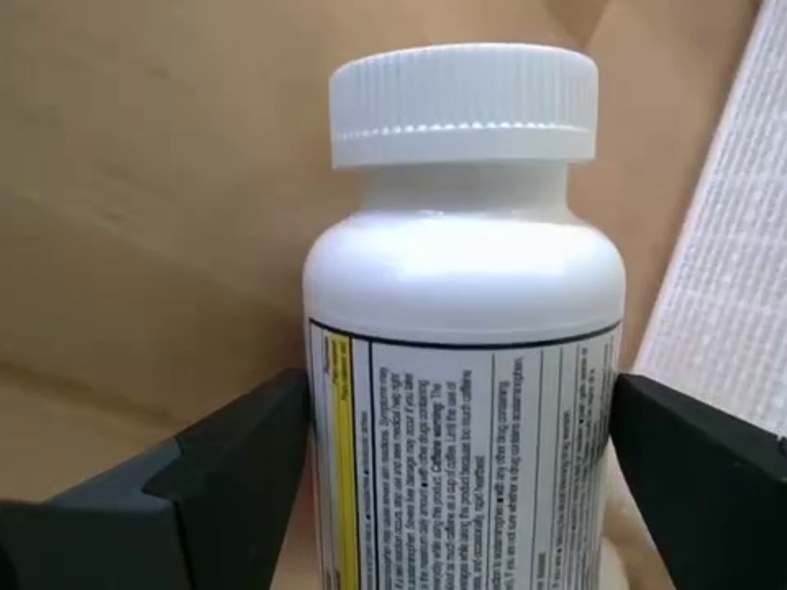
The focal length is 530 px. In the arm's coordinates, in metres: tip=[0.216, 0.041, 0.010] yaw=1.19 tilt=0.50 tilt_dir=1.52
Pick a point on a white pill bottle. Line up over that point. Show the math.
White pill bottle: pixel (454, 328)
Going straight down, the gripper lands at: (460, 394)
Error right in the picture ~ -0.014 m
Error up in the picture ~ 0.020 m
Picture right, in the arm's axes = (cos(yaw), sin(yaw)) = (cos(1.19), sin(1.19)) = (0.372, 0.928)
Picture up, in the arm's axes = (-sin(yaw), cos(yaw)) = (-0.928, 0.372)
Move = error right * picture right + error up * picture up = -0.014 * (0.372, 0.928) + 0.020 * (-0.928, 0.372) = (-0.024, -0.006) m
Goal = tip + move = (0.216, 0.041) + (-0.024, -0.006) = (0.192, 0.035) m
Length of the move = sqrt((-0.024)**2 + (-0.006)**2) = 0.025 m
Lined up already (within 0.02 m)? 0.025 >= 0.02, so no
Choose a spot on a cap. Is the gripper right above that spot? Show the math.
Cap: pixel (466, 100)
Going straight down, the gripper lands at: (460, 394)
Error right in the picture ~ -0.011 m
Error up in the picture ~ 0.054 m
Picture right, in the arm's axes = (cos(yaw), sin(yaw)) = (cos(1.19), sin(1.19)) = (0.372, 0.928)
Picture up, in the arm's axes = (-sin(yaw), cos(yaw)) = (-0.928, 0.372)
Move = error right * picture right + error up * picture up = -0.011 * (0.372, 0.928) + 0.054 * (-0.928, 0.372) = (-0.054, 0.010) m
Goal = tip + move = (0.216, 0.041) + (-0.054, 0.010) = (0.162, 0.051) m
Length of the move = sqrt((-0.054)**2 + 0.010**2) = 0.055 m
Lined up (within 0.02 m)? 0.055 >= 0.02, so no
